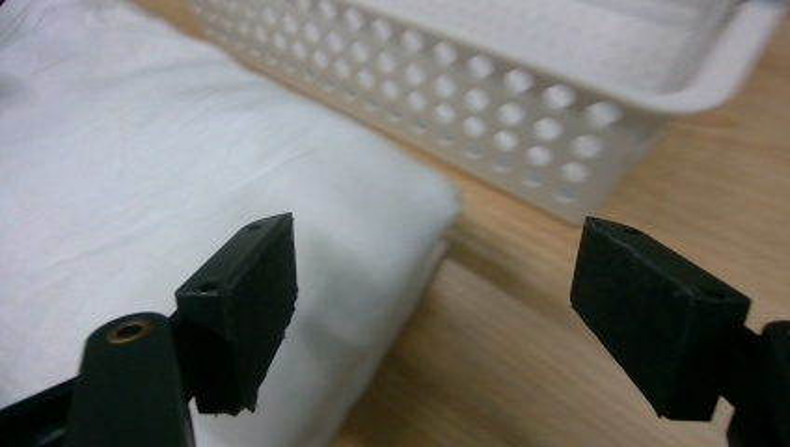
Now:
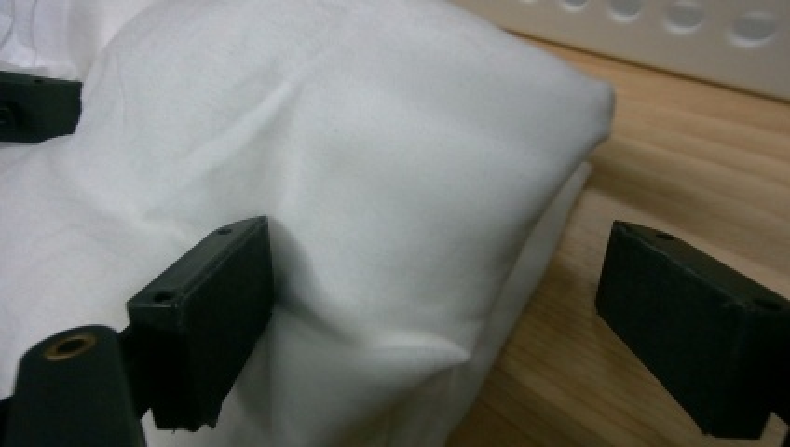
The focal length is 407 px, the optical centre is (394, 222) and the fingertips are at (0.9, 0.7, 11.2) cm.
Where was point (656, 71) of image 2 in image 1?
[492, 187]
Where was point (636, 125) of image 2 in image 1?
[478, 219]
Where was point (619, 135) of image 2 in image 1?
[468, 224]
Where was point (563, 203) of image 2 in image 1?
[430, 263]
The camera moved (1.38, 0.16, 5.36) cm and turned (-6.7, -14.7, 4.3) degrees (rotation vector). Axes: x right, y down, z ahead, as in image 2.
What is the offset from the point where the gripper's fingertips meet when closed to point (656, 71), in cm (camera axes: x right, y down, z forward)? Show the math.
In image 1: (492, 187)
Lens distortion: small
Without the rotation = (492, 187) rotated by (6.7, 14.7, -4.3) degrees = (611, 119)
Shift in y = 119 - 71 = 48 px
Pixels from centre = 119 - 222 = -103 px
Depth = (focal length × move down - pixels from centre × move ahead) / shift = (407 × 0.16 - (-103) × 5.36) / 48 = (65.12 - (-552.08)) / 48 = 617.2 / 48 = 12.9 cm
Right of the camera = (x - centre x) × depth / focal length = (656 - 394) × 12.9 / 407 = 8.3 cm
Down from the camera = (y - centre y) × depth / focal length = (71 - 222) × 12.9 / 407 = -4.8 cm
Offset = (right, down, depth) - fingertips = (8.3, -4.8, 12.9) - (0.9, 0.7, 11.2) = (7.4, -5.5, 1.7) cm
Between the fingers? no
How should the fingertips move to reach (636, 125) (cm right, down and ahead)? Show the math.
In image 1: (478, 219)
Lens distortion: small
Without the rotation = (478, 219) rotated by (6.7, 14.7, -4.3) degrees = (595, 157)
Shift in x = 595 - 636 = -41 px
Pixels from centre = 595 - 394 = 201 px
Depth = (focal length × move right - pixels from centre × move ahead) / shift = (407 × 1.38 - 201 × 5.36) / (-41) = (561.66 - 1077.36) / (-41) = -515.7 / (-41) = 12.6 cm
Right of the camera = (x - centre x) × depth / focal length = (636 - 394) × 12.6 / 407 = 7.5 cm
Down from the camera = (y - centre y) × depth / focal length = (125 - 222) × 12.6 / 407 = -3.0 cm
Offset = (right, down, depth) - fingertips = (7.5, -3.0, 12.6) - (0.9, 0.7, 11.2) = (6.6, -3.7, 1.4) cm
Between the fingers? no
